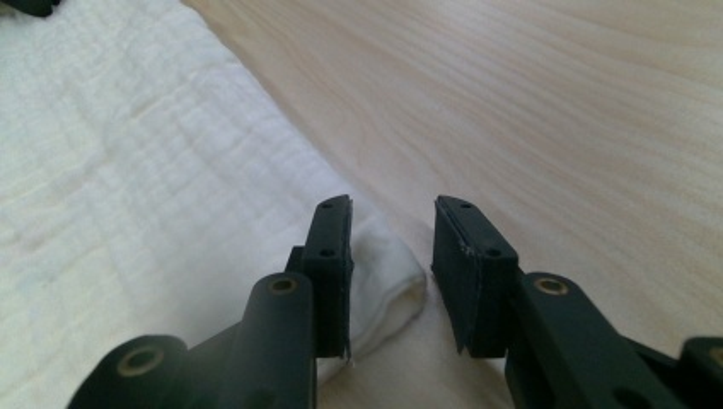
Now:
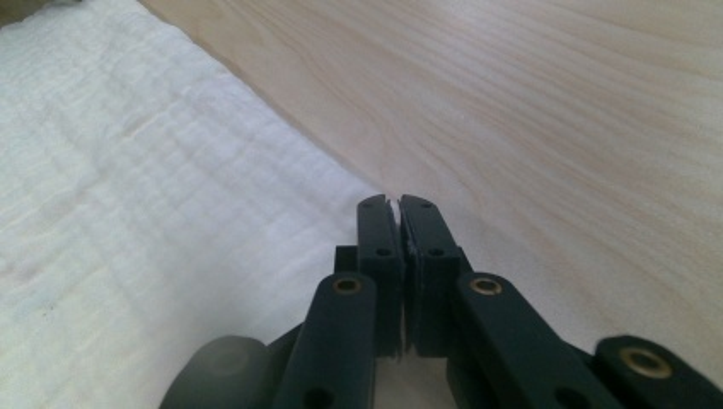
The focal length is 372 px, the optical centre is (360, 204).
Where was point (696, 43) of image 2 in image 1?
[657, 37]
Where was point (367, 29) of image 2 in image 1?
[353, 24]
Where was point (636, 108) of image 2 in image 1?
[598, 99]
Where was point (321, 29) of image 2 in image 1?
[310, 24]
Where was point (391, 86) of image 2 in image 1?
[374, 78]
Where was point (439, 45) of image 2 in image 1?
[420, 39]
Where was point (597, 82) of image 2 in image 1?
[564, 75]
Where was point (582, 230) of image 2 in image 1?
[539, 212]
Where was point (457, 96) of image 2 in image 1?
[435, 88]
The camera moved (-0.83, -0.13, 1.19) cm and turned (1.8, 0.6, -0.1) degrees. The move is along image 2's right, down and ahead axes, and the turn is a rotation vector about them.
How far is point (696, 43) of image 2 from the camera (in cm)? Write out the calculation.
Match in image 1: (657, 37)
Lens distortion: small
Corrected for the turn = (657, 37) rotated by (-1.8, -0.6, 0.1) degrees = (647, 53)
Disparity in x = 647 - 696 = -49 px
Pixels from centre = 647 - 360 = 287 px
Depth = (focal length * move right - pixels from centre * move ahead) / disparity = (372 * (-0.83) - 287 * 1.19) / (-49) = (-308.76 - 341.53) / (-49) = -650.29 / (-49) = 13.3 cm
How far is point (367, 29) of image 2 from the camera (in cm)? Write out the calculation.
Match in image 1: (353, 24)
Lens distortion: small
Corrected for the turn = (353, 24) rotated by (-1.8, -0.6, 0.1) degrees = (350, 38)
Disparity in x = 350 - 367 = -17 px
Pixels from centre = 350 - 360 = -10 px
Depth = (focal length * move right - pixels from centre * move ahead) / disparity = (372 * (-0.83) - (-10) * 1.19) / (-17) = (-308.76 - (-11.9)) / (-17) = -296.86 / (-17) = 17.5 cm
